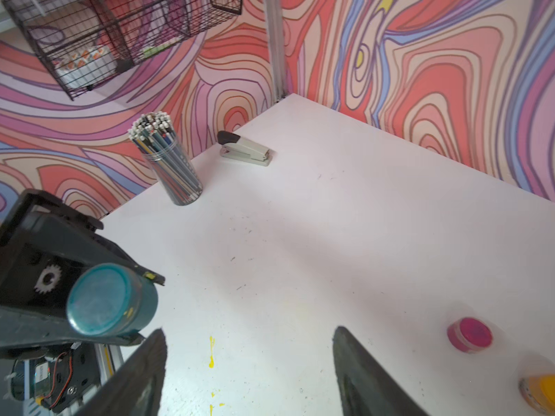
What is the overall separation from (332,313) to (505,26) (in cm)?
47.3

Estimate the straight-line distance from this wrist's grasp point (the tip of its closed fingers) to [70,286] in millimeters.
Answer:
161

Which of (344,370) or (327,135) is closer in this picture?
(344,370)

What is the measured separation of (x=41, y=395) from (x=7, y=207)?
1.295 ft

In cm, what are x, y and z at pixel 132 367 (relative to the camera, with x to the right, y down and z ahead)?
(-4.6, 4.7, 6.8)

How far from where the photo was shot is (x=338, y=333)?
9.5 centimetres

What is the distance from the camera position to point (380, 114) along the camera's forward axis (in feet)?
1.96

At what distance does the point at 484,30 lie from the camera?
0.40 metres

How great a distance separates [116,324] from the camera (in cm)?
10.5

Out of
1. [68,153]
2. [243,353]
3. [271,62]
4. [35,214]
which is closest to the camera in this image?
[35,214]

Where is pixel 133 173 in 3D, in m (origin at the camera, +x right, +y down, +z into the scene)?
(-0.413, -0.091, 0.624)

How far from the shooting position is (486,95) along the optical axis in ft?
1.45

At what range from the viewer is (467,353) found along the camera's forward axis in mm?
327

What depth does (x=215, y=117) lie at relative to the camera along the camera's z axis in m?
0.71

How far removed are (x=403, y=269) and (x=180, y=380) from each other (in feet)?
1.24

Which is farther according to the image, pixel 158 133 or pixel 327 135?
pixel 327 135

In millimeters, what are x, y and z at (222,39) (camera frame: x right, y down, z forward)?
(-148, -420, 607)

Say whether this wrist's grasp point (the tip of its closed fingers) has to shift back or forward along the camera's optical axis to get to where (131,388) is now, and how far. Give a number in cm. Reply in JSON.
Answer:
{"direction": "back", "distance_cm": 3.1}

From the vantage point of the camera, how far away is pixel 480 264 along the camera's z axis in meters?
0.39

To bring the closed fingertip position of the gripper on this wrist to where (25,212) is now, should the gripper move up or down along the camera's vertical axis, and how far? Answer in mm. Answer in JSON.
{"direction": "up", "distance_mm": 48}

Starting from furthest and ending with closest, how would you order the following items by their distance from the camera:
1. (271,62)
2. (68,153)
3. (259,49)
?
(271,62) → (259,49) → (68,153)

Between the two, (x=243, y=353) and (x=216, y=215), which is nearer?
(x=243, y=353)

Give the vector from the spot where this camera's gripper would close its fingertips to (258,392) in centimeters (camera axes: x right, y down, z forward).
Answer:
(-1.6, 18.5, 22.3)

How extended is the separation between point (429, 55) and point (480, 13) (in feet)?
0.26

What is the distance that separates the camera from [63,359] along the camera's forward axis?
0.36m

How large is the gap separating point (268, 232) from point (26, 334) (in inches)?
14.72

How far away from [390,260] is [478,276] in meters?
0.12
